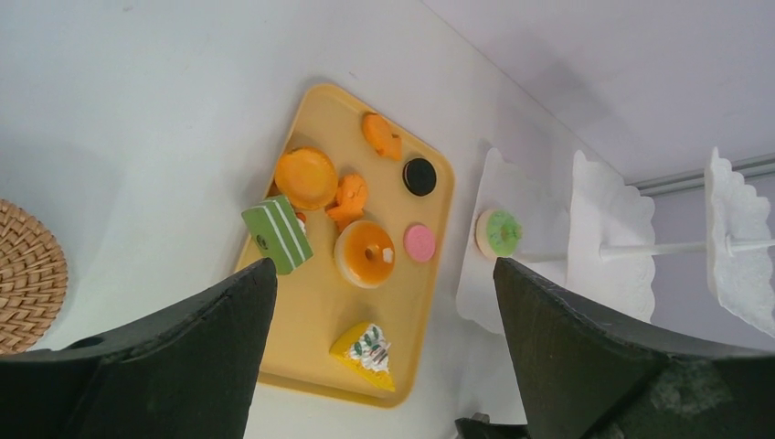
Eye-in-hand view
After rotating the frame by 180°, which direction from the striped green block @ [281, 241], left or right, would you look to find the pink round?
Answer: Left.
If the pink round and the striped green block @ [281, 241] were packed in a box in reverse order from how the photo shows them, which side would the striped green block @ [281, 241] be on, left or right?
Answer: Right.
